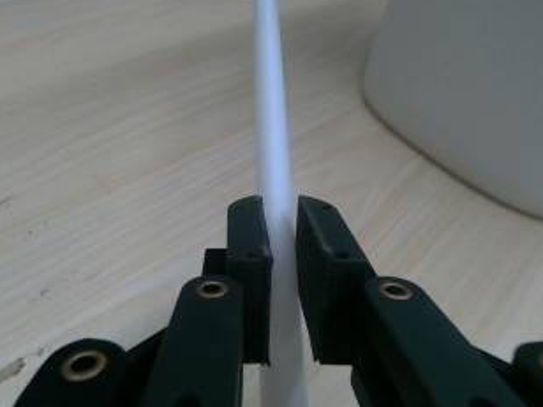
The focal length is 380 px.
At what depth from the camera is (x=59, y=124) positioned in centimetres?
22.3

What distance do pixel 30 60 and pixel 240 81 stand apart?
0.153m

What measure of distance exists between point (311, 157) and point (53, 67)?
195 mm

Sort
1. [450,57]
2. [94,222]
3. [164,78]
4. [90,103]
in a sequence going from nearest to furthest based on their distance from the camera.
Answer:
[94,222], [450,57], [90,103], [164,78]

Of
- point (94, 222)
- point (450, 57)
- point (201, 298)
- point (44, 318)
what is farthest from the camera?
point (450, 57)

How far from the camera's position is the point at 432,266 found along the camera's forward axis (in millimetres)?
195

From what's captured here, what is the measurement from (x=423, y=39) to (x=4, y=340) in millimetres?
253

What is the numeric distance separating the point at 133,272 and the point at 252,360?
0.332 feet

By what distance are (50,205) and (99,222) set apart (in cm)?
2.8

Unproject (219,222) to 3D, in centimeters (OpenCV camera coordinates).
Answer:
(-2.6, 1.0, 19.1)

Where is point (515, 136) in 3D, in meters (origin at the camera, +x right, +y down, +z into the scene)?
(0.128, -0.035, 0.209)

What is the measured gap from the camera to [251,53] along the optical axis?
1.037 feet

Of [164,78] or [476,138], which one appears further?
[164,78]

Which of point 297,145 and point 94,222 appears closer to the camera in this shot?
point 94,222

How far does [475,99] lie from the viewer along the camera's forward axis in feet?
0.704

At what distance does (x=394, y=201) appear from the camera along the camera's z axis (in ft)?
0.724

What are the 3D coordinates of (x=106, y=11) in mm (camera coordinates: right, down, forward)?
(-150, -174, 335)

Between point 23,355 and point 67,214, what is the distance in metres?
0.068

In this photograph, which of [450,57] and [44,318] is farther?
[450,57]

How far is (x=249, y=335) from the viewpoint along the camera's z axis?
0.262 ft

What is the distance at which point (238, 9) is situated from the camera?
1.230 feet

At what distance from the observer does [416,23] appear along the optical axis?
0.739 feet

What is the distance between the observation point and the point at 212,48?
31.3cm
